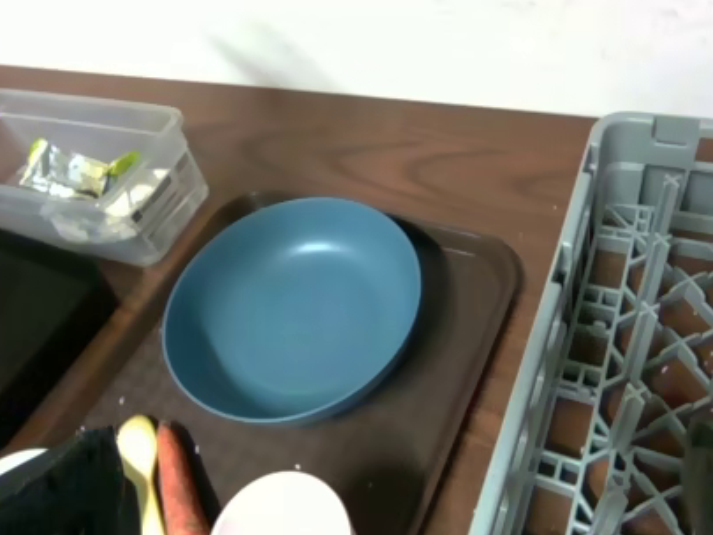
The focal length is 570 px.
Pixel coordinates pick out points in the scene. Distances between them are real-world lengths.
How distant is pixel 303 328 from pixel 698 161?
1.090 ft

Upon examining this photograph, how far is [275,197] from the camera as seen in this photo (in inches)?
22.88

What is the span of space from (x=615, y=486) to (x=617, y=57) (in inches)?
14.49

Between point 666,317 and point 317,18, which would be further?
point 317,18

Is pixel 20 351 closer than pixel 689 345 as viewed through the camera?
No

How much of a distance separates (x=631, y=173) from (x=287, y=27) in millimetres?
398

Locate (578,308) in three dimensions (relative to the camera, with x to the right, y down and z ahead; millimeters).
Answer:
(160, 30, 401)

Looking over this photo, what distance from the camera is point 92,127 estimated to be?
62.0 cm

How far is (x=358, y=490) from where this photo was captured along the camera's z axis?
38.2 centimetres

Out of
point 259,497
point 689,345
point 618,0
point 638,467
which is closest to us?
point 259,497

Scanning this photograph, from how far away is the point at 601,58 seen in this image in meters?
0.50

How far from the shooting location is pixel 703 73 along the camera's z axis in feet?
1.55

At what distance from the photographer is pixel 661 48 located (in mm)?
472

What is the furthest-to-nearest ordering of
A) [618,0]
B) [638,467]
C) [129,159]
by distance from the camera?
[129,159], [618,0], [638,467]

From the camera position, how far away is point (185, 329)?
0.46 meters

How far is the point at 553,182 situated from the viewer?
512mm

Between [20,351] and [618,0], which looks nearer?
[618,0]

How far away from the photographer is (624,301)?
405 millimetres

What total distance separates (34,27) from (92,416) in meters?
0.63

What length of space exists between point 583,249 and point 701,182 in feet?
0.37

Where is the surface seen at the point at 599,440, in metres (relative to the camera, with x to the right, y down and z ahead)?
(0.155, 0.110, 0.354)

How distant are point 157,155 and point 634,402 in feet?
1.42

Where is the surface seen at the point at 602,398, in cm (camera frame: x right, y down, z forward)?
(16.5, 8.8, 37.1)
